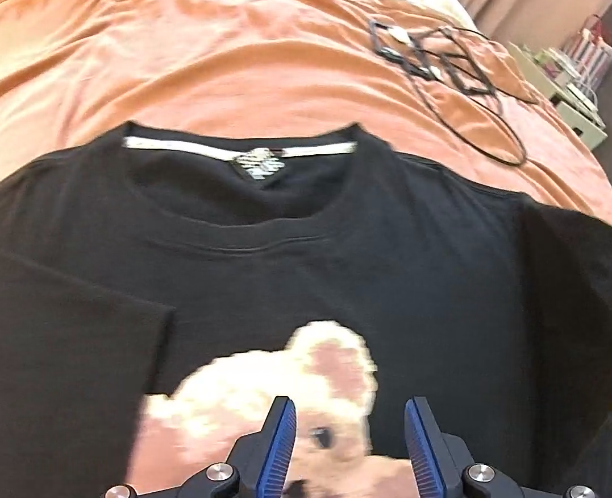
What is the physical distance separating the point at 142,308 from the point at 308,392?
0.092 meters

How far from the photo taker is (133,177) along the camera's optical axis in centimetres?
20.0

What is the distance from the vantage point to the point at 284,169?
0.231 m

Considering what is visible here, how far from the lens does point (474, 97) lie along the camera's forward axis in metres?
0.426

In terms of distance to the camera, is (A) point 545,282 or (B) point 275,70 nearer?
(A) point 545,282

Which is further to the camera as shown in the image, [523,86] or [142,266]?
[523,86]

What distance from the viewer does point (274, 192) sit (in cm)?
21.8

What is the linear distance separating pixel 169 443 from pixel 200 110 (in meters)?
0.230

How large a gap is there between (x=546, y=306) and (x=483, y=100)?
0.343 meters

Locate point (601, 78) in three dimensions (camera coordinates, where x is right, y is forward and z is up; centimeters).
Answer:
(117.4, 95.3, 80.7)

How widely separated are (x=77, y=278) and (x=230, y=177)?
10.9cm

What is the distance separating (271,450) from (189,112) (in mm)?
247

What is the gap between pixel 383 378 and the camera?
0.170 m

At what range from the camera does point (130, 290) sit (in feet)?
0.531

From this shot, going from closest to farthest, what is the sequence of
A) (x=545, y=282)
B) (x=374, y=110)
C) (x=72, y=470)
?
1. (x=72, y=470)
2. (x=545, y=282)
3. (x=374, y=110)

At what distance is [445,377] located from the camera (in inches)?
6.99

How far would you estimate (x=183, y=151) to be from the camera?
0.219 m

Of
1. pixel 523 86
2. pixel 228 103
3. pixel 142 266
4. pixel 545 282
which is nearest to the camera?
pixel 142 266

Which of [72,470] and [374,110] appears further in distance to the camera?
[374,110]

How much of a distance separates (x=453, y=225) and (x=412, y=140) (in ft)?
0.325

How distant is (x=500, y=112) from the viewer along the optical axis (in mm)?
414

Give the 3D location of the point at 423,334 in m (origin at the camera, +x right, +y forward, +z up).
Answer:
(0.068, 0.190, -0.049)

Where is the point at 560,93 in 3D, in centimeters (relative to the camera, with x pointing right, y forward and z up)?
(82.1, 88.0, 58.3)
